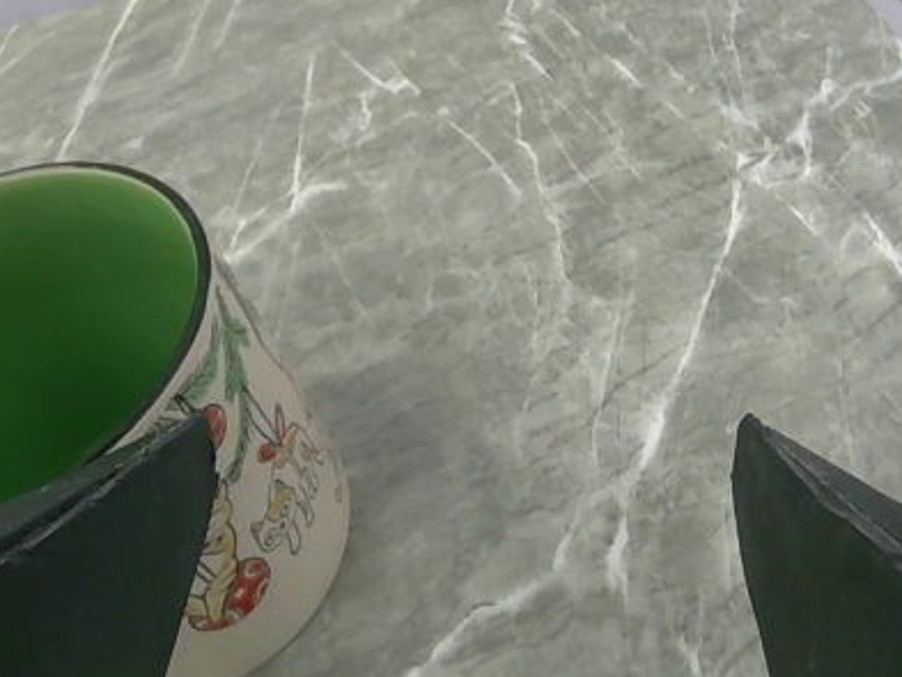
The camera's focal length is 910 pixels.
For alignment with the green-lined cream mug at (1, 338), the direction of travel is left.
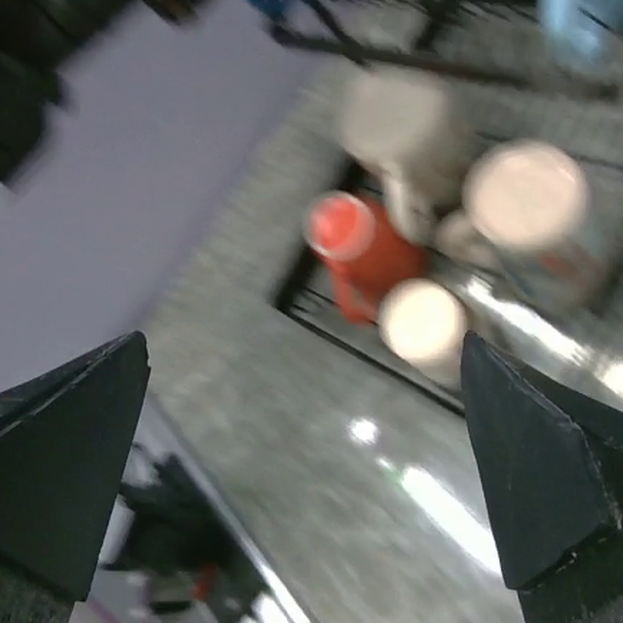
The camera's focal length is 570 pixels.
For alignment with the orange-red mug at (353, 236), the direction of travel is right.
